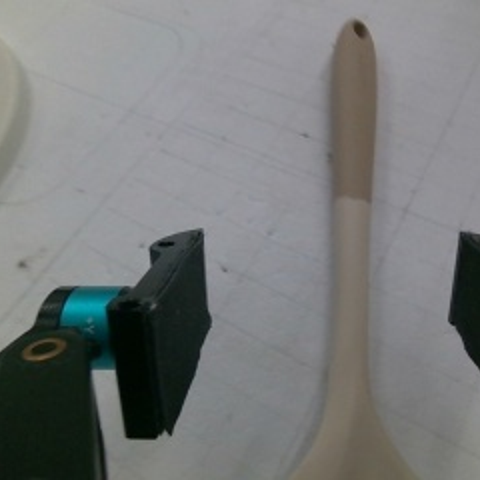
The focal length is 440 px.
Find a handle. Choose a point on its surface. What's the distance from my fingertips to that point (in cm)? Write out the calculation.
Where the fingertips would meet: pixel (325, 268), depth: about 11.4 cm
Handle: pixel (355, 63), depth: about 21.2 cm
Ahead = object depth - fingertip depth = 21.2 - 11.4 = 9.8 cm
Right of the fingertips: about 2.3 cm
Down from the fingertips: about -9.4 cm
Total distance = sqrt(ahead^2 + right^2 + down^2) = sqrt(9.8^2 + 2.3^2 + (-9.4)^2) = 13.8 cm
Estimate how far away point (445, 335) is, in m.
0.162
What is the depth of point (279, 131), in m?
0.217
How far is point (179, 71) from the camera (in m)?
0.243
